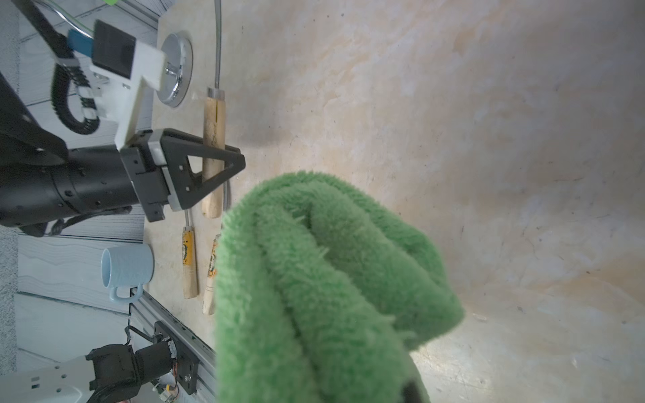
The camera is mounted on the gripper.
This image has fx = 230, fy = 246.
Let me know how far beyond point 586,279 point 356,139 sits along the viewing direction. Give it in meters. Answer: 0.104
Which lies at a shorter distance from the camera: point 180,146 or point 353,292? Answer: point 353,292
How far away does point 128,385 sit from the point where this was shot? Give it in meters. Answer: 0.393
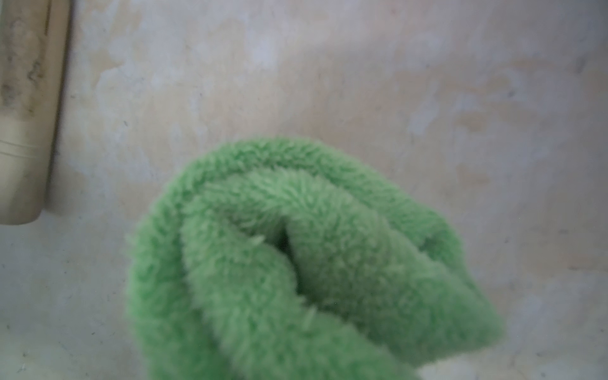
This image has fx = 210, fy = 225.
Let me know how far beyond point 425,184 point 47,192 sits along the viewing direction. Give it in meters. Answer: 0.057
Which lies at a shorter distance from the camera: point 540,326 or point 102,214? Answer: point 540,326
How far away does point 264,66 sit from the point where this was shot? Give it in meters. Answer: 0.089
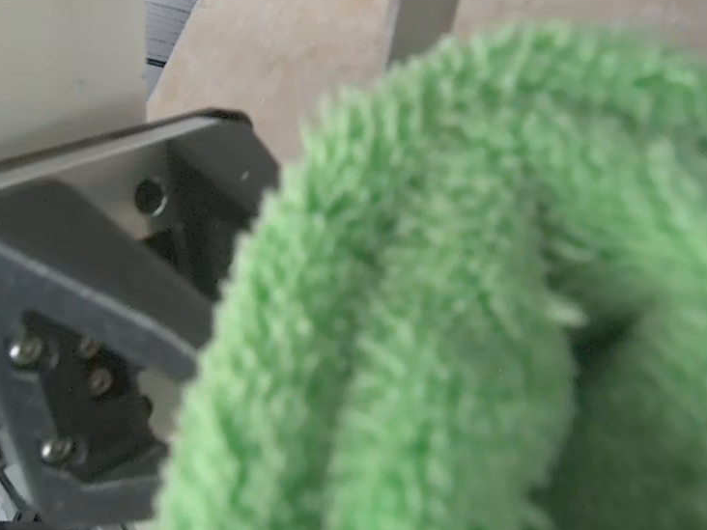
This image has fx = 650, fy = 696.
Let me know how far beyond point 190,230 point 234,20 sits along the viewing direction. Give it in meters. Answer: 0.506
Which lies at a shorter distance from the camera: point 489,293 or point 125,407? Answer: point 489,293
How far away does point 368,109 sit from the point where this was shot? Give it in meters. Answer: 0.059
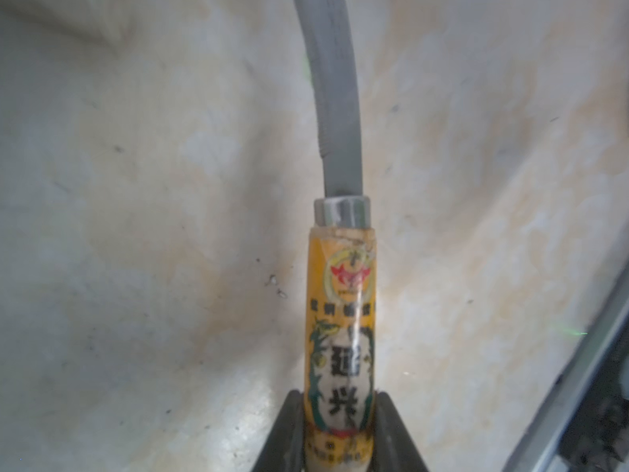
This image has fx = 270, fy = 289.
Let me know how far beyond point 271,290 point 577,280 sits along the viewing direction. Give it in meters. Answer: 0.072
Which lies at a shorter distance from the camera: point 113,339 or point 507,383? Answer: point 113,339
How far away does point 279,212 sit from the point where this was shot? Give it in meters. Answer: 0.112
